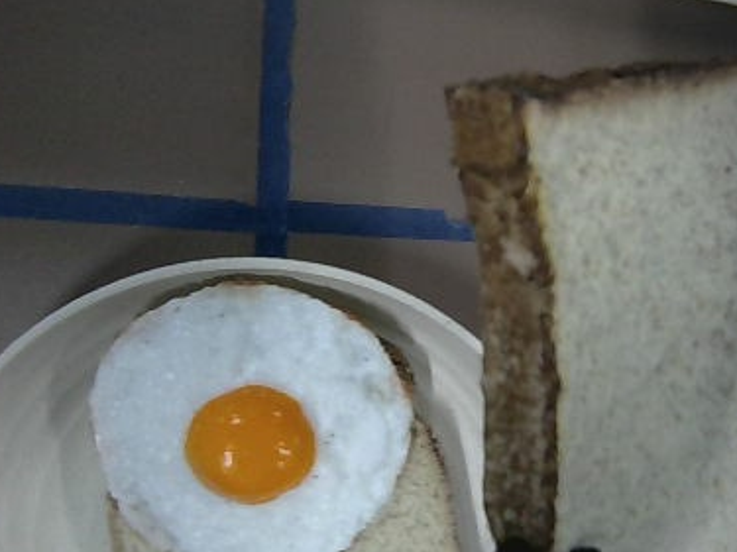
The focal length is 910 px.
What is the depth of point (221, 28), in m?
0.277
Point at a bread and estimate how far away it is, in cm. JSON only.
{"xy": [679, 217], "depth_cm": 15.2}
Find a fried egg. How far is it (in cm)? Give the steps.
Location: (250, 411)
Edge pixels: (109, 351), (384, 502)
Apparent size = √((384 - 109)² + (502 - 351)²) = 314 px
True size ≈ 9.2 cm
Depth = focal length × true size / apparent size = 910 × 9.2 / 314 = 26.7 cm
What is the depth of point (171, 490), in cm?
26.7
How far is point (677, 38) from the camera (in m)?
0.295
